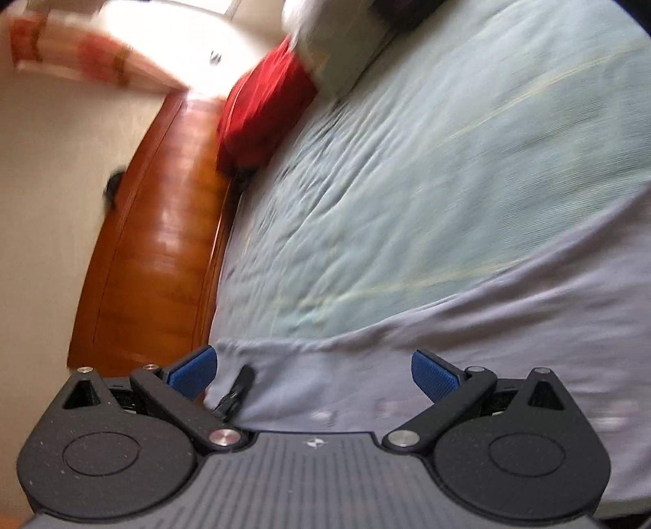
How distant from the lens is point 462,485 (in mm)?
40

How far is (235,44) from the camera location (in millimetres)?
1699

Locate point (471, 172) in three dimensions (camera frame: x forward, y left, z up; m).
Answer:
(0.238, -0.141, 0.097)

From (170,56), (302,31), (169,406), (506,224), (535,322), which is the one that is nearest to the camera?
(169,406)

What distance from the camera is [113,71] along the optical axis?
1.07 meters

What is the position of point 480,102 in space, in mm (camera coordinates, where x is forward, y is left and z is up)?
(235, -166, 179)

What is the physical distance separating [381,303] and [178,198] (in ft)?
3.71

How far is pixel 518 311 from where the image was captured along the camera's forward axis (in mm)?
167

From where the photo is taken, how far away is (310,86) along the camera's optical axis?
700mm

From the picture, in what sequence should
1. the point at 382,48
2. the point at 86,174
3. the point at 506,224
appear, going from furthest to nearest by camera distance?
the point at 86,174 → the point at 382,48 → the point at 506,224

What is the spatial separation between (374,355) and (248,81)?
1.12 meters

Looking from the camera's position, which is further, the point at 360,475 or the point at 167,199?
the point at 167,199

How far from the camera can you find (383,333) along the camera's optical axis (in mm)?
280

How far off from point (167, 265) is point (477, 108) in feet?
3.68

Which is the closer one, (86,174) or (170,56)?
(86,174)

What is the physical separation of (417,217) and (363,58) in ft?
1.38

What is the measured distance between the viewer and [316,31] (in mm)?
493

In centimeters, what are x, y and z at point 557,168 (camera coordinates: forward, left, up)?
(15.9, -17.7, 8.2)

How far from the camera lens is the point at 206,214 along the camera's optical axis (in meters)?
1.20

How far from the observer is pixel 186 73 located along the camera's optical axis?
140.7 centimetres

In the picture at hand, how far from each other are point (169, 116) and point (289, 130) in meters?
0.85

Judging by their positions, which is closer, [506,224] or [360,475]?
[360,475]

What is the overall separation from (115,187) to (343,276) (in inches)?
46.98
